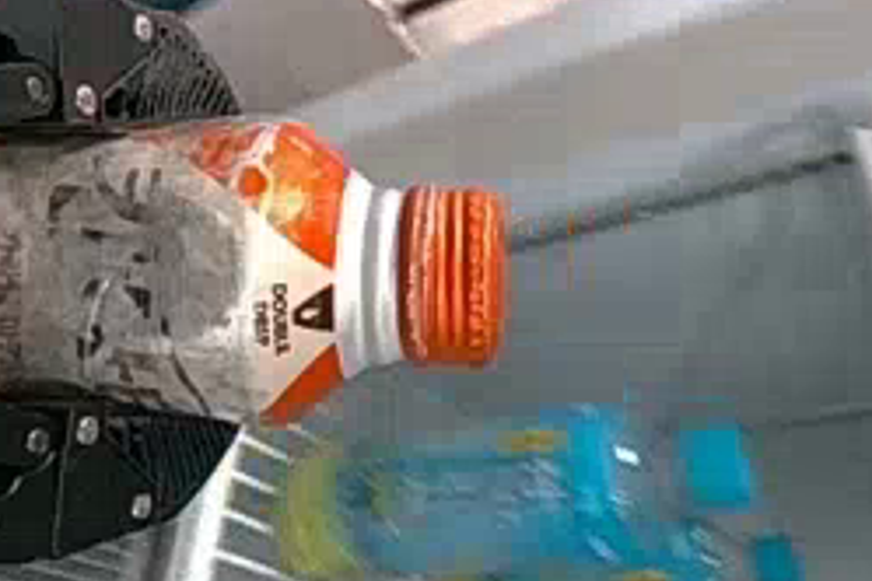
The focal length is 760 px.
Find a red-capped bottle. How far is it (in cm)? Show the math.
Location: (173, 267)
Endpoints: (176, 127), (176, 407)
Size in pixels = 407 - 127 = 280 px
Real size ~ 5.5 cm
Distance = focal length * real size / size in pixels = 760 * 5.5 / 280 = 14.9 cm
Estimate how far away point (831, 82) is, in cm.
27.7
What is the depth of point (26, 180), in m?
0.15
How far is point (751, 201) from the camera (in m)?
0.35
